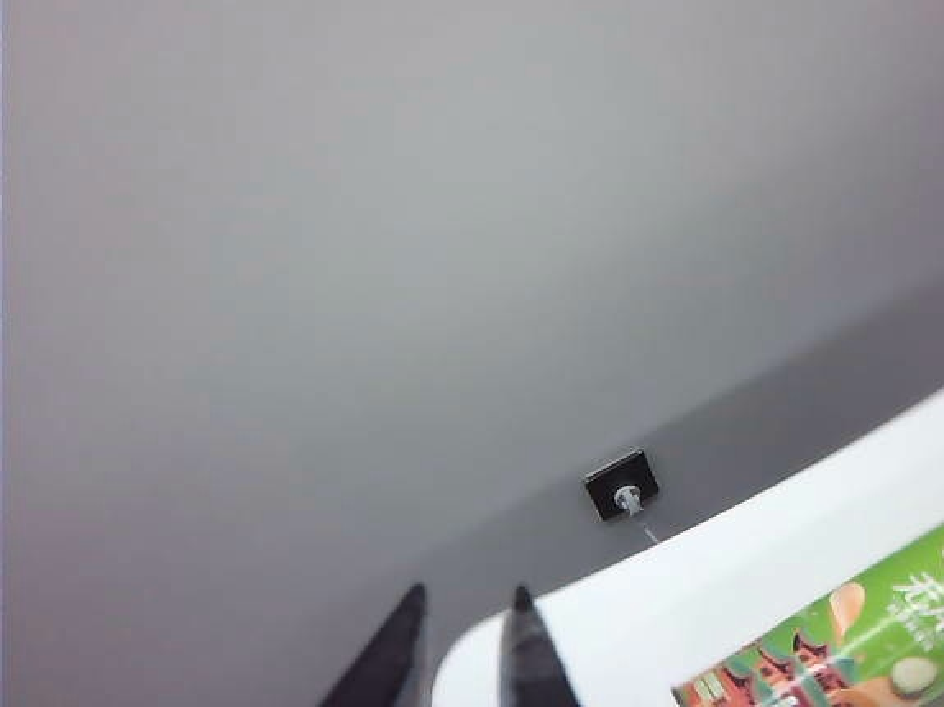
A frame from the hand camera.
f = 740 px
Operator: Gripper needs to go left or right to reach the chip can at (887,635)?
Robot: Right.
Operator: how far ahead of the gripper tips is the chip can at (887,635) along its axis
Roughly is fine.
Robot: 177 millimeters.
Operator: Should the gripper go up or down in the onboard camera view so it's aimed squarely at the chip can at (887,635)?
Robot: Down.
